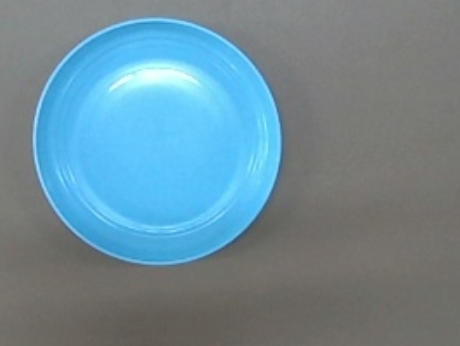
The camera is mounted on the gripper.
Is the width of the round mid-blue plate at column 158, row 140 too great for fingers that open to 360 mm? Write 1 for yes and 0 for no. 0
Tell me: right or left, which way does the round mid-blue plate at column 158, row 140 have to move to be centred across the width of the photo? right
